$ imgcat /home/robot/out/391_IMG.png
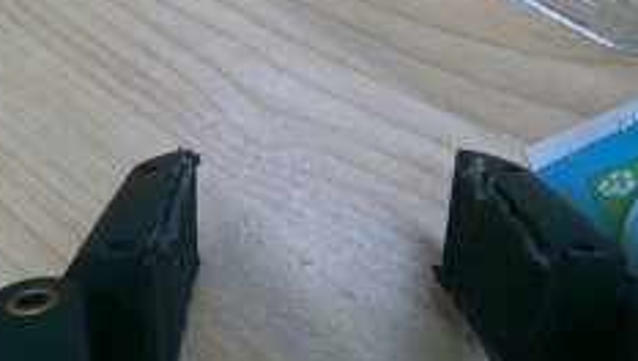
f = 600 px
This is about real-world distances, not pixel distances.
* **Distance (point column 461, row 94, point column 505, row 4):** 3.1 cm
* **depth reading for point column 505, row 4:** 14.5 cm
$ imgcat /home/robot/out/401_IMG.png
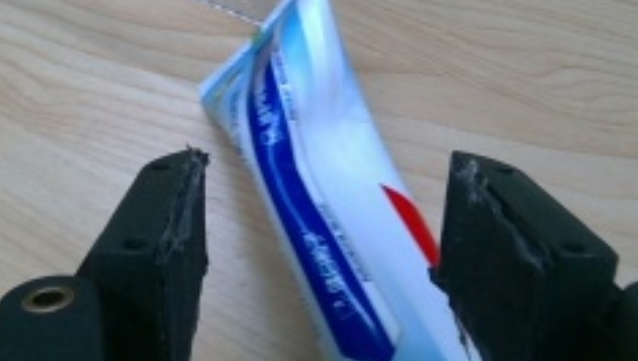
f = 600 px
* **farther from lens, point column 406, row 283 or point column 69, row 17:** point column 69, row 17
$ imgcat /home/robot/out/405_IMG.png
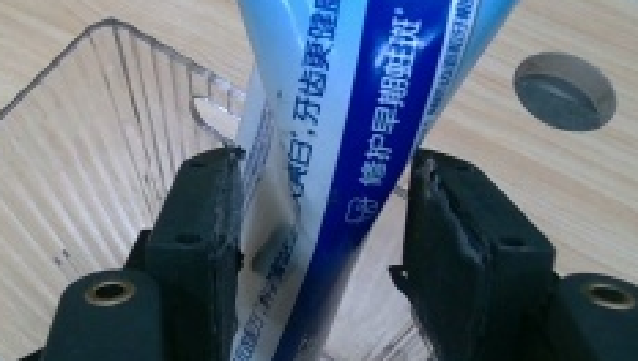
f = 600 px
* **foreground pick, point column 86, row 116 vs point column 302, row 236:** point column 302, row 236
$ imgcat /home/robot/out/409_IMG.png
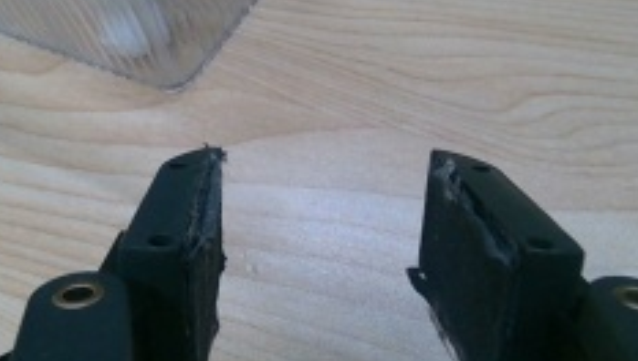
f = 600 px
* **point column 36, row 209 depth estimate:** 17.4 cm
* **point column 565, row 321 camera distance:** 7.6 cm
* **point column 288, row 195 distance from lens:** 16.8 cm
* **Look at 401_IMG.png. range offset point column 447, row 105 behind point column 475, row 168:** 11.1 cm
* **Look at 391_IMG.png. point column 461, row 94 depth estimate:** 13.1 cm
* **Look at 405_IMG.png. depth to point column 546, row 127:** 28.7 cm
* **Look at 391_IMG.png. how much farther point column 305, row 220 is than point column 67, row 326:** 5.6 cm
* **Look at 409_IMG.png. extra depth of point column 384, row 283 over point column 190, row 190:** 6.4 cm
